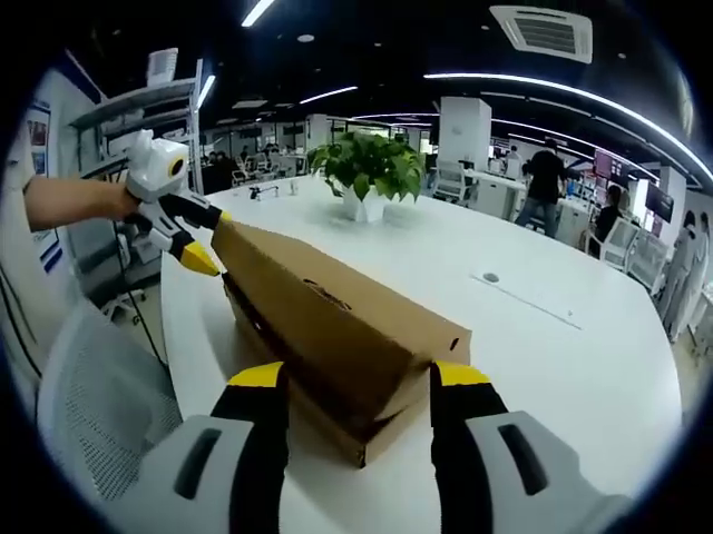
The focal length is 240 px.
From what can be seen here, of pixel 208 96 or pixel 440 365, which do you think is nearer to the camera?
pixel 440 365

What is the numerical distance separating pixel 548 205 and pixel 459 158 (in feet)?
11.214

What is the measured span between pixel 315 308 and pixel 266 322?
62 millimetres

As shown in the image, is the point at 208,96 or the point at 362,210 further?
the point at 208,96

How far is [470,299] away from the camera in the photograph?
40.3 cm

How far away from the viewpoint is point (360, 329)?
10.6cm

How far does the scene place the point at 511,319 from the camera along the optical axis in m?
0.347

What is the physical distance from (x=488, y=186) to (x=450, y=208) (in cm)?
224.1

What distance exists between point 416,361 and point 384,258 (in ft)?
1.499

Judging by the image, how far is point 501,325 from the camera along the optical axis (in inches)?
13.23

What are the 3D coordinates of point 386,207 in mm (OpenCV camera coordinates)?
(119, -227, 944)

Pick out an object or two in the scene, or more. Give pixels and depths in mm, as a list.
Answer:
- potted plant (371,167): 640 mm

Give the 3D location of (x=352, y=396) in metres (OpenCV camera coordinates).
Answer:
(-0.002, 0.067, 0.103)

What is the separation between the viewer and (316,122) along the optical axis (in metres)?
5.697

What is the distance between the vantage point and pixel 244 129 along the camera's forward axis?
17.961 ft

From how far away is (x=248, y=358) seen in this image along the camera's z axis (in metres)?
0.278

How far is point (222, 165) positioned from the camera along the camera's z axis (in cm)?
247.4

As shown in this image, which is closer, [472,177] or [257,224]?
[257,224]
